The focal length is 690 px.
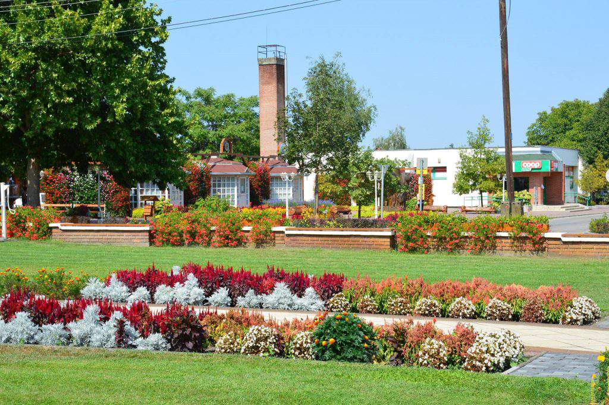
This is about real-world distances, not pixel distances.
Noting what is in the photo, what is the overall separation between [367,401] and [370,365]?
1309 mm

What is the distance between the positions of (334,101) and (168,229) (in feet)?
40.9

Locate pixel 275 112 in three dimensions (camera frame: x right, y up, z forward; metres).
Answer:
(-2.40, 7.52, 57.66)

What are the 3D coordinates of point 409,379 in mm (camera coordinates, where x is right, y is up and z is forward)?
(937, -1577, 6188)

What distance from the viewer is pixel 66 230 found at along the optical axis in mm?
21750

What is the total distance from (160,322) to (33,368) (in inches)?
59.3

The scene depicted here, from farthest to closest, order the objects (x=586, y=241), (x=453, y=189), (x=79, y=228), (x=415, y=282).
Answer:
(x=453, y=189) → (x=79, y=228) → (x=586, y=241) → (x=415, y=282)

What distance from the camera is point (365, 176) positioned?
3884 centimetres

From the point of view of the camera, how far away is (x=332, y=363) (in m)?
6.86

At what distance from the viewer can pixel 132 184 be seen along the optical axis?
27.9m

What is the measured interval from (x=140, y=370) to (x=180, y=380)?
618 mm

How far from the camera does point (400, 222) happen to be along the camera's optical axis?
1838 cm

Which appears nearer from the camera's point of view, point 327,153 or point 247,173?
point 327,153

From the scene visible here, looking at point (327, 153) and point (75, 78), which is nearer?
point (75, 78)

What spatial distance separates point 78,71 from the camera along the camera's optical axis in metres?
24.2

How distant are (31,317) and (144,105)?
18798 mm

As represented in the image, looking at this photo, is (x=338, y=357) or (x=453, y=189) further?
(x=453, y=189)

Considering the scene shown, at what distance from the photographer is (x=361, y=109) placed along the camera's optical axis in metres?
70.6

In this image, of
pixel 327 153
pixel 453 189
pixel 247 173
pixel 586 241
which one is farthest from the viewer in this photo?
pixel 453 189

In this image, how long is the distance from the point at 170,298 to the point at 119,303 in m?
0.76

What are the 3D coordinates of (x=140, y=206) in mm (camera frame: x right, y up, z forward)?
(-9371, -204, 39625)

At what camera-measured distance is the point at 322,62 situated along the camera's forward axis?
31.3 meters

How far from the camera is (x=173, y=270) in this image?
1135 cm
